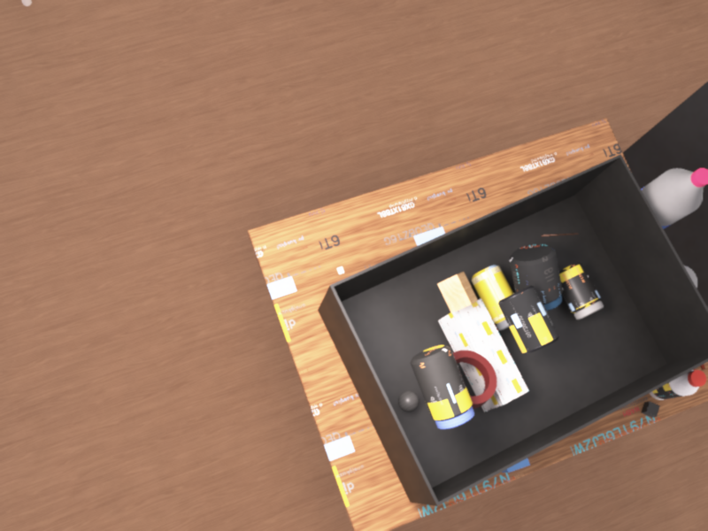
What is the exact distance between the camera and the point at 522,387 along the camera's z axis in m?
1.576

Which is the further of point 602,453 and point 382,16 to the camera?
point 382,16

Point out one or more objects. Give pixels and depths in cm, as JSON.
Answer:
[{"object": "jar", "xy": [579, 291], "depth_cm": 164.3}, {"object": "can", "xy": [528, 320], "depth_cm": 152.1}]

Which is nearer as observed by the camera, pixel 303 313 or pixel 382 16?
pixel 303 313

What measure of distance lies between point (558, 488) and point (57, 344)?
5.112 feet

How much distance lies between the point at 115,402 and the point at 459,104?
145.8cm

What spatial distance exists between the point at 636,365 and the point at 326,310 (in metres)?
0.645

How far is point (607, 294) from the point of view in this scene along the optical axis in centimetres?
171.6

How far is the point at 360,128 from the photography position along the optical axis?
275.7 cm

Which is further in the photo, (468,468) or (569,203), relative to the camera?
(569,203)

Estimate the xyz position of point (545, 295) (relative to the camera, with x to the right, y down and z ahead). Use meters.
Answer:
(0.361, 0.056, 1.584)

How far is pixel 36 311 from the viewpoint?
247.6 centimetres

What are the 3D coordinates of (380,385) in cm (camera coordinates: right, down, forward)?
(4.3, 19.8, 138.8)

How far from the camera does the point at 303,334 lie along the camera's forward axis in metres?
1.614

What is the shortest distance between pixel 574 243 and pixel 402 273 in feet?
1.216

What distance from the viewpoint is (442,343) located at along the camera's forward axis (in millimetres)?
1644

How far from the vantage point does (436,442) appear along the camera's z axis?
1595 millimetres

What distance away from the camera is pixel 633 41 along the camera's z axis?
9.779ft
